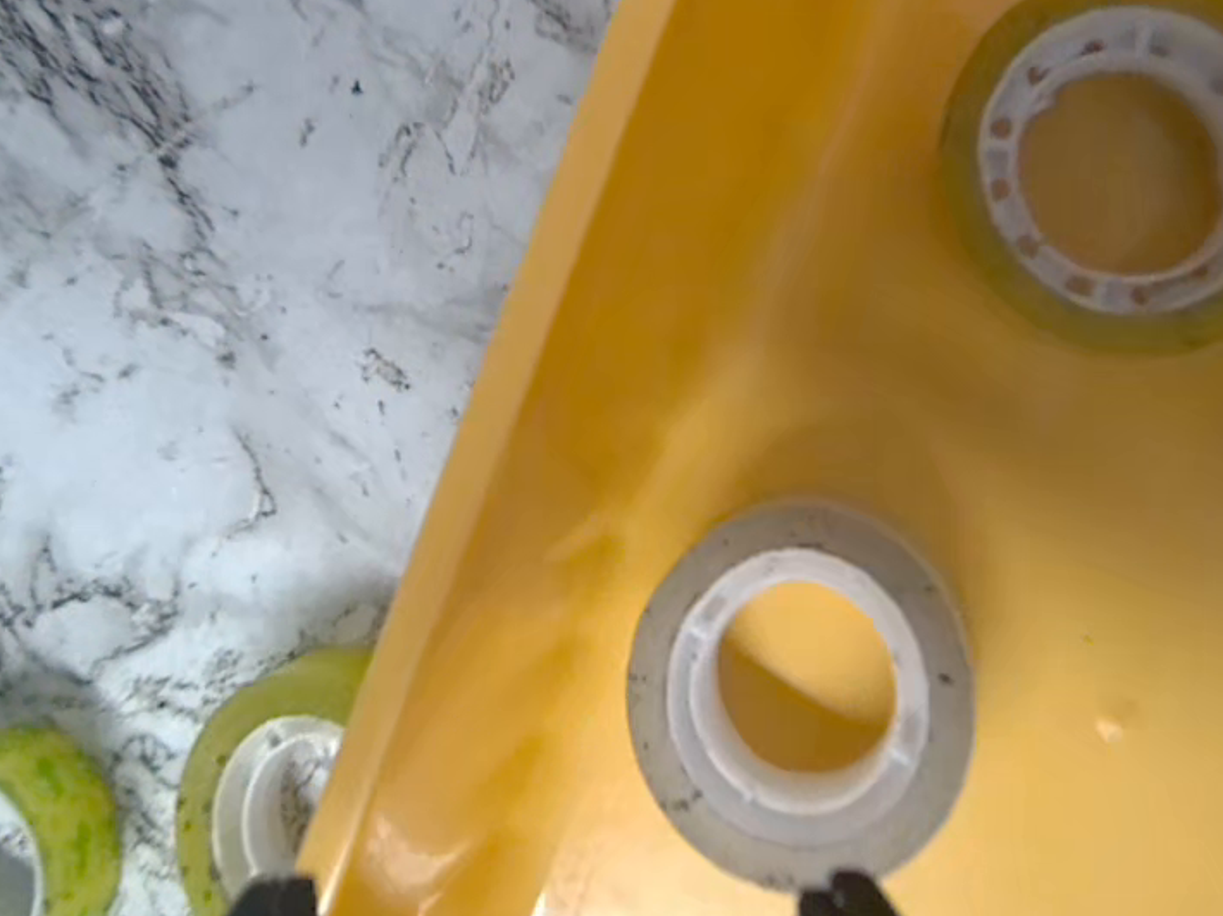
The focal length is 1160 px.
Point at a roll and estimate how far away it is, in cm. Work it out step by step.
Location: (776, 827)
Edge pixels: (631, 722), (971, 667)
Span in the image = √((971 − 631)² + (722 − 667)²) = 344 px
Real span ≈ 4.5 cm
Distance from the camera = focal length × real span ÷ span in the image = 1160 × 4.5 ÷ 344 = 15.2 cm
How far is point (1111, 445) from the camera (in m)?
0.158
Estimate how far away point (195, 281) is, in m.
0.206
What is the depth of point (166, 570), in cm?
20.6
